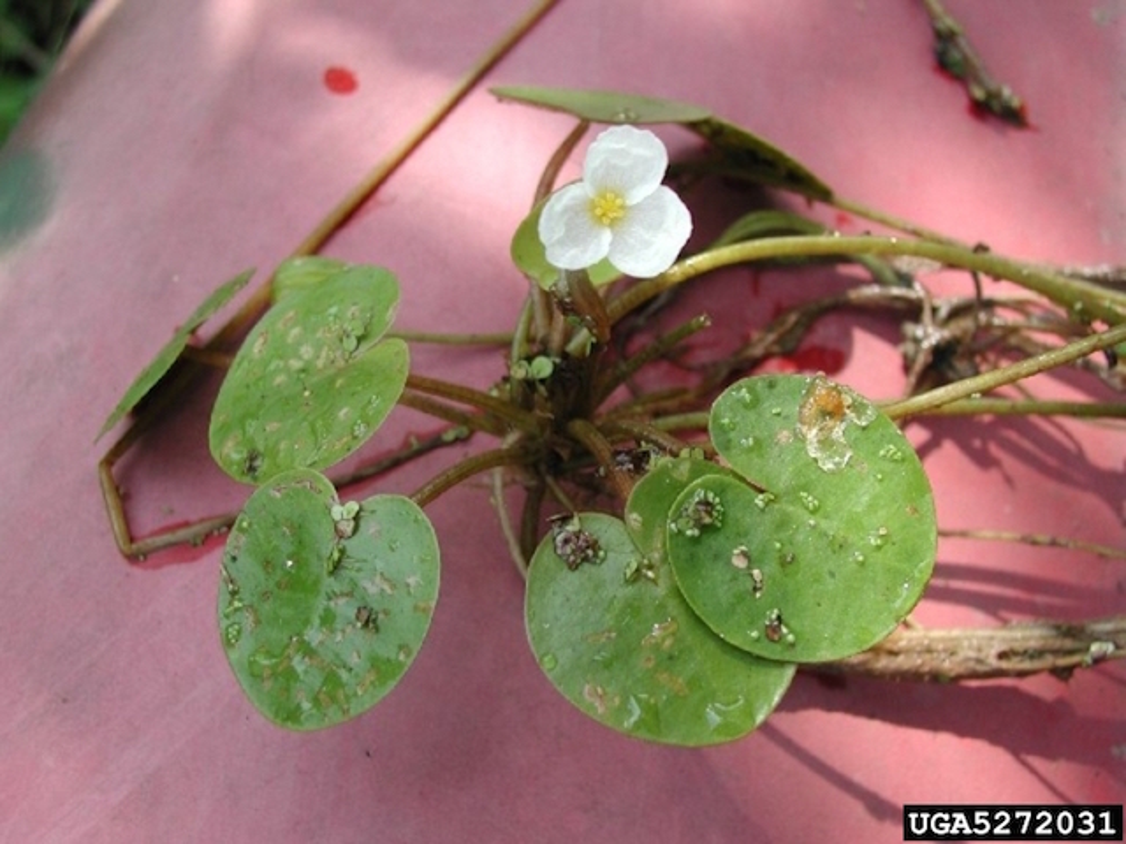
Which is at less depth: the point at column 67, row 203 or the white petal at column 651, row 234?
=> the white petal at column 651, row 234
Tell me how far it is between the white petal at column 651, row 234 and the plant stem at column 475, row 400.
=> Roughly 0.047 metres.
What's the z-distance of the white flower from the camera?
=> It's about 0.242 metres away.
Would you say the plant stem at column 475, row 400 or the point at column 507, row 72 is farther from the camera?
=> The point at column 507, row 72 lies farther out.
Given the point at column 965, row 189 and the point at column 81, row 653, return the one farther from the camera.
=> The point at column 965, row 189 is farther.
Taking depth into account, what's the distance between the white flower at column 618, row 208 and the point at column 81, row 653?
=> Somewhere around 0.117 metres.
